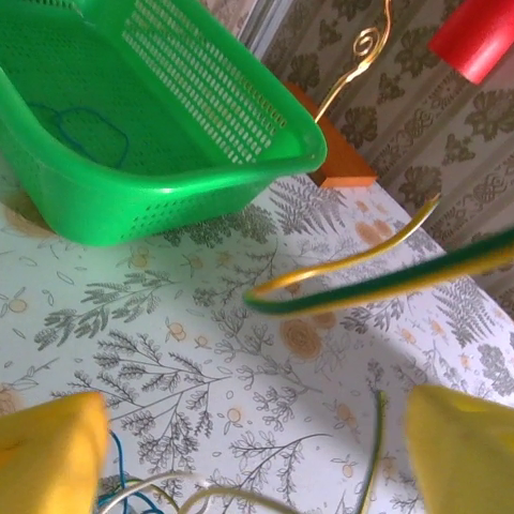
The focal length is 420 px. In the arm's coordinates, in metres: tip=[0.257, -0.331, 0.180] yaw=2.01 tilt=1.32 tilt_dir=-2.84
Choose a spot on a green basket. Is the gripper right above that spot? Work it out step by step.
Green basket: pixel (138, 123)
Where the gripper would land: below the picture
Offset right in the picture ~ -0.058 m
Offset up in the picture ~ 0.348 m
Picture right, in the arm's axes = (cos(yaw), sin(yaw)) = (cos(2.01), sin(2.01)) = (-0.425, 0.905)
Picture up, in the arm's axes = (-sin(yaw), cos(yaw)) = (-0.905, -0.425)
Move = offset right * picture right + offset up * picture up = -0.058 * (-0.425, 0.905) + 0.348 * (-0.905, -0.425) = (-0.290, -0.200) m
Target = tip + move = (0.257, -0.331) + (-0.290, -0.200) = (-0.033, -0.531) m
Distance to move = sqrt((-0.290)**2 + (-0.200)**2) = 0.352 m
Lined up (within 0.02 m)? 0.352 >= 0.02, so no
